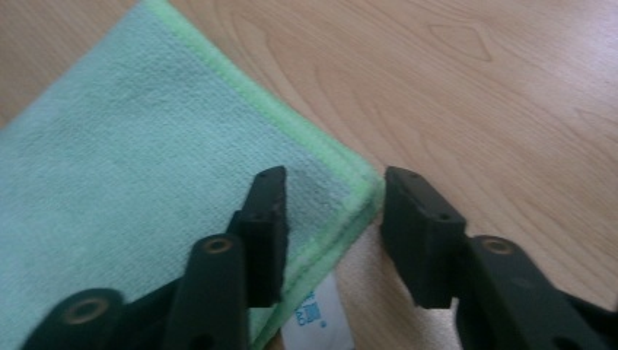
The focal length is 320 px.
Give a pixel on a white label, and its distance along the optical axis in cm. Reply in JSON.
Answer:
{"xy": [319, 321], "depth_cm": 9.9}

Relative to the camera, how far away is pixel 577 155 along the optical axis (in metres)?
0.117

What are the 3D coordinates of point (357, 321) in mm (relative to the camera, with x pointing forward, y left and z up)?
(100, -16, -46)

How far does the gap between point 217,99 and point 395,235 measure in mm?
69

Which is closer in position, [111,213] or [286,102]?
[111,213]

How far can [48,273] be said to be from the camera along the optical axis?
8.8 centimetres

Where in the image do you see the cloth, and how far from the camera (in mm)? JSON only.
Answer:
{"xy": [145, 161], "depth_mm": 97}

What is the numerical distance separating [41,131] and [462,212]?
14.5 cm

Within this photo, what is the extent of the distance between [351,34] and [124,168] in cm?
10.9

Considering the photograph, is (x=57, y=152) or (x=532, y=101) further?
(x=532, y=101)

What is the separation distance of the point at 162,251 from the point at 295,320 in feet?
0.136

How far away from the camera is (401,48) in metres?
0.139

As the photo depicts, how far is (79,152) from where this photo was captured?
9.9cm

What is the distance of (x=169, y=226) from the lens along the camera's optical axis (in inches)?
3.55

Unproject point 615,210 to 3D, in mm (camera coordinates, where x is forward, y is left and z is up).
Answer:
(109, -107, -13)

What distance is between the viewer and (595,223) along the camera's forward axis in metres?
0.108

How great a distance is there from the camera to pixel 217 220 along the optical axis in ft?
0.298

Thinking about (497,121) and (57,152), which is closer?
(57,152)

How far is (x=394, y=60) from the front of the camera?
0.450ft
